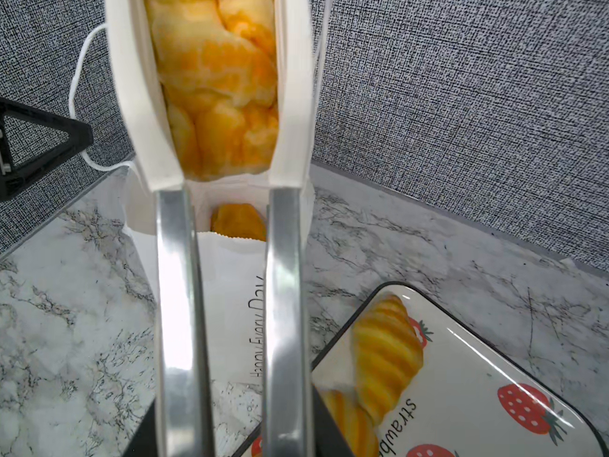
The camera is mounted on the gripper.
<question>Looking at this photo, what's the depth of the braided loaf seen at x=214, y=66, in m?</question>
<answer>About 0.080 metres from the camera.</answer>
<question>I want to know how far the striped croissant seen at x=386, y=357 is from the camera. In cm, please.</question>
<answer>Estimated at 40.0 centimetres.</answer>
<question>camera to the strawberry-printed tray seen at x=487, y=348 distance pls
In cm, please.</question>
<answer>46.3 centimetres.</answer>
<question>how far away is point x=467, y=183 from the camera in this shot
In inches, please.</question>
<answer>24.1 inches or so.</answer>
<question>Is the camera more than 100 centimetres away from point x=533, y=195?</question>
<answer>No</answer>
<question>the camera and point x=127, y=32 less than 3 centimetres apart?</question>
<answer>No</answer>
